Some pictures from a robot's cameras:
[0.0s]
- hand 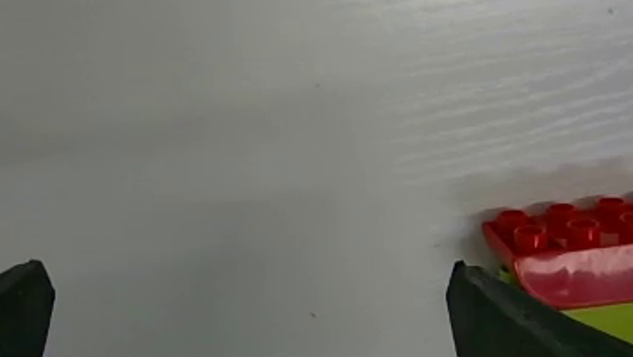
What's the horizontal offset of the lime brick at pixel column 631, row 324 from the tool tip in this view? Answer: 112 mm to the right
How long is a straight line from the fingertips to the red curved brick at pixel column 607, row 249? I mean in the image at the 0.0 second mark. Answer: 113 mm
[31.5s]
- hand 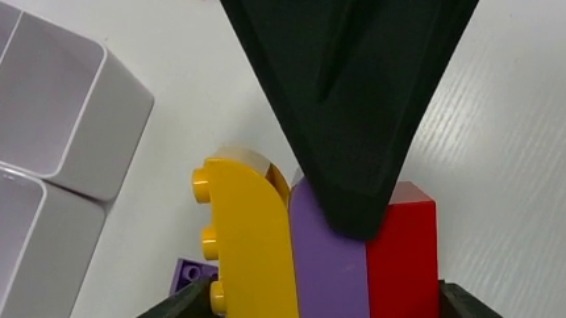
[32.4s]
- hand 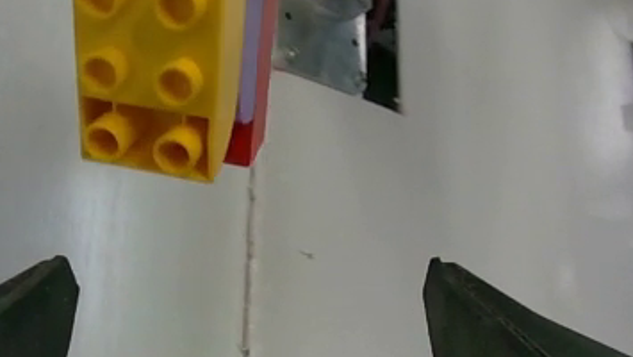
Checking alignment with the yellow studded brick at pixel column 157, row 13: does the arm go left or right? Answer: left
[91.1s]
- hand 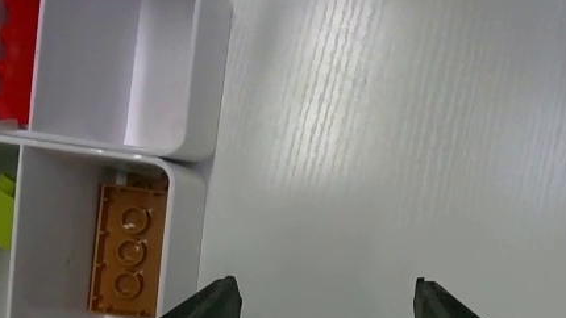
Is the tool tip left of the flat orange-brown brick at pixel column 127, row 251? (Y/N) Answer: N
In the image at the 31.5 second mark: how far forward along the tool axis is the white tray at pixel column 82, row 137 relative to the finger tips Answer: 176 mm
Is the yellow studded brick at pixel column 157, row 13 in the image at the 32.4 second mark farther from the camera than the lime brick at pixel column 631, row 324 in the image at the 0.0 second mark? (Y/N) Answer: N
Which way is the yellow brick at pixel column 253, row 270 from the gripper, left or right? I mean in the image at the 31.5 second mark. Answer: left
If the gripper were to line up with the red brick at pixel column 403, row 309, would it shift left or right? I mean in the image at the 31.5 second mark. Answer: right
